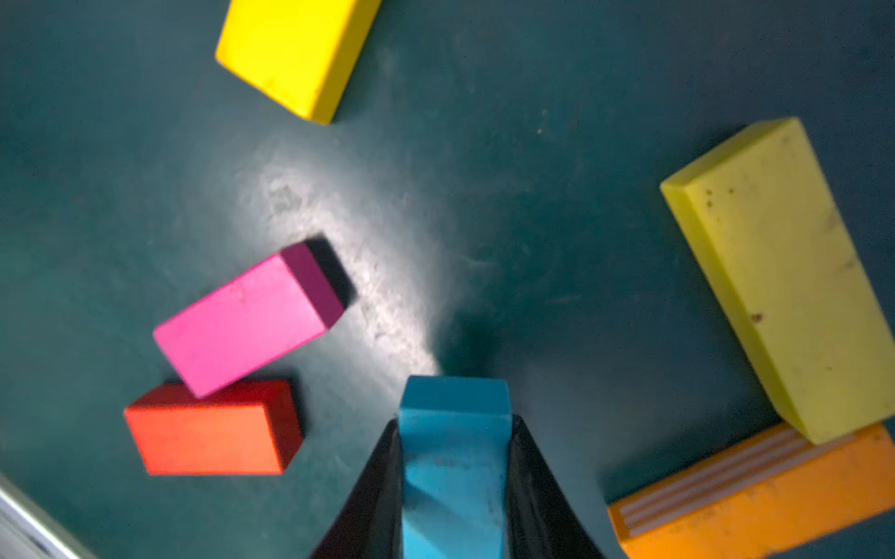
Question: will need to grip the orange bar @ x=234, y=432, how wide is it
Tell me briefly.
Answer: Just about 3.1 cm.

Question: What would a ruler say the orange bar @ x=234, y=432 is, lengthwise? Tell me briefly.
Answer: Around 6.4 cm long.

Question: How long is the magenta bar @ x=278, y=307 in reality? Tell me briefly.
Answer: Estimated 6.4 cm.

